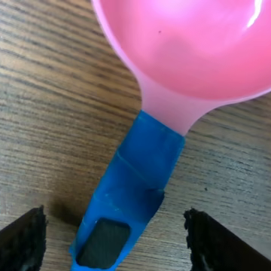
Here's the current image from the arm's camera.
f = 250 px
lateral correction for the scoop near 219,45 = Right.
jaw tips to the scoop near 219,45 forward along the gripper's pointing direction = 30 millimetres.
